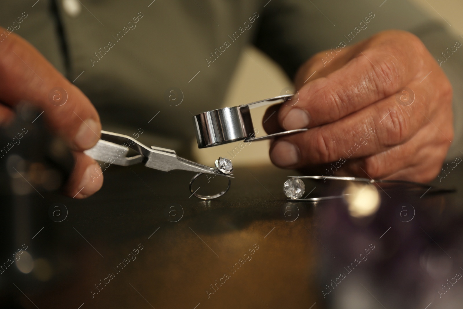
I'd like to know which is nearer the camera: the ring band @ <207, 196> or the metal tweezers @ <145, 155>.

It looks like the metal tweezers is nearer.

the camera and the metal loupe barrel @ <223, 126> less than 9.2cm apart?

no

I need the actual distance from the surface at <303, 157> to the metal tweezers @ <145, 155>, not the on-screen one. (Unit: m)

approx 0.103m

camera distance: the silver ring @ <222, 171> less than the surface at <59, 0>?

yes

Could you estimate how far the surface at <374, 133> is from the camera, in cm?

Its depth is about 23.8cm.

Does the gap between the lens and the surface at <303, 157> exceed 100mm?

yes

